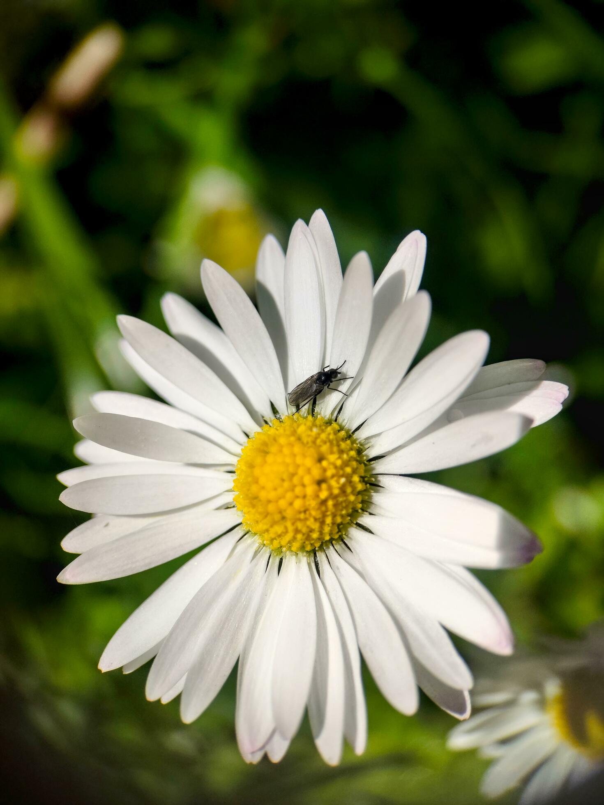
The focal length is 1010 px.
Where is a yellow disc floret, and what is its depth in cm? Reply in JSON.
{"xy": [300, 483], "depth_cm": 4.5}
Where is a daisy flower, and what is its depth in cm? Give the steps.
Location: (304, 497)
Endpoints: (256, 758), (321, 211)
Size in pixels = sqrt((321 - 256)**2 + (758 - 211)**2) = 551 px
Physical size ~ 2.4 cm
Distance from the camera = focal length * physical size / size in pixels = 1010 * 2.4 / 551 = 4.4 cm
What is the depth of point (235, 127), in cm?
7.3
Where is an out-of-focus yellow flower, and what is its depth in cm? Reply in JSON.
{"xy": [212, 229], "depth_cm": 7.3}
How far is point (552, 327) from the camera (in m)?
0.072
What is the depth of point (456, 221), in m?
0.072
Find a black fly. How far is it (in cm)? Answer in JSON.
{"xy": [316, 385], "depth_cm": 4.6}
